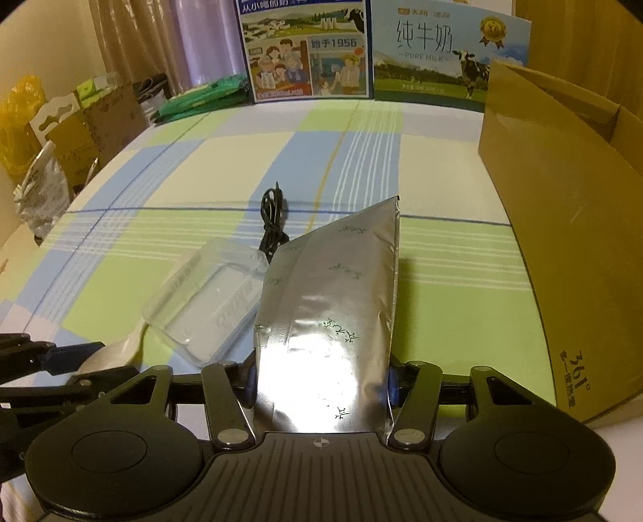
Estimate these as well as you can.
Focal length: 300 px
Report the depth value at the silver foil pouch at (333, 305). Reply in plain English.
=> Maybe 4.6 in.
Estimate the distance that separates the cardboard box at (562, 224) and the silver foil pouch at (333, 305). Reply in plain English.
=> I'd say 6.5 in.
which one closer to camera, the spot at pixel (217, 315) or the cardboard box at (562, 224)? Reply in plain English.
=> Going with the cardboard box at (562, 224).
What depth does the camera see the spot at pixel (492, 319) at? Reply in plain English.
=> Estimated at 7.3 in.
